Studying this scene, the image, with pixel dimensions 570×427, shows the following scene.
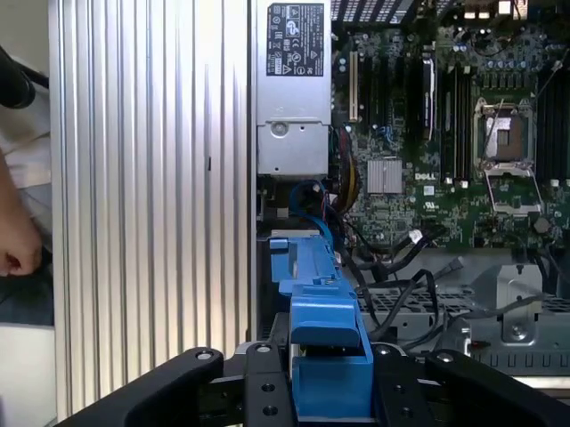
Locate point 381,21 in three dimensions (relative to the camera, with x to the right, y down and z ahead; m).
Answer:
(0.118, -0.242, 0.431)

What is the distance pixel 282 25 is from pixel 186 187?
25.4 cm

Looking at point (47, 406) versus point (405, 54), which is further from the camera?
point (47, 406)

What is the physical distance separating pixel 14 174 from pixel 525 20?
822 millimetres

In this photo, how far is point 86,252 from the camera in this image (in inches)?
19.04

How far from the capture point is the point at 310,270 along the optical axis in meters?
0.160

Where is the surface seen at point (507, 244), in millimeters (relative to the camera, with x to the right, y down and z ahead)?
(287, 34, 452)

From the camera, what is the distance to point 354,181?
37.5 centimetres

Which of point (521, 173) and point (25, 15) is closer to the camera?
point (521, 173)

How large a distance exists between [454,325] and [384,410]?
0.977ft

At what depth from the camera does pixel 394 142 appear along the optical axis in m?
0.448

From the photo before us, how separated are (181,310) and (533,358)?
429mm

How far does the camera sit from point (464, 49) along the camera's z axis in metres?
0.432

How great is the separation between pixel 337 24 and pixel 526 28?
0.238 m

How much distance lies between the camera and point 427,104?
0.379 metres

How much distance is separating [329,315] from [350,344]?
0.036ft

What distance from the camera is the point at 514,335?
1.242 ft

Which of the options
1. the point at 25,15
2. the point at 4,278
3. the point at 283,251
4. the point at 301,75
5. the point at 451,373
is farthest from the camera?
the point at 4,278

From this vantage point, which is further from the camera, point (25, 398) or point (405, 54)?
point (25, 398)

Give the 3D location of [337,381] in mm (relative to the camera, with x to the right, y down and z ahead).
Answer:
(15, 48, 102)

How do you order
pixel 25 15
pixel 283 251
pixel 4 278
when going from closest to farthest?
pixel 283 251 → pixel 25 15 → pixel 4 278

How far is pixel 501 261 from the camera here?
46.5cm

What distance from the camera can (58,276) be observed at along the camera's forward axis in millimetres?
486
